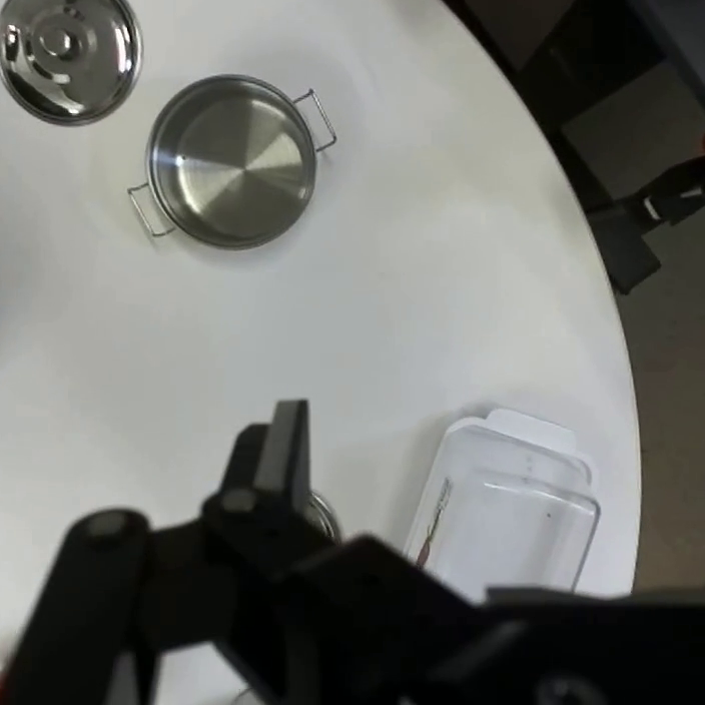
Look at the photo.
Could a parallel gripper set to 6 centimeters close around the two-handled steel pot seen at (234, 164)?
No.

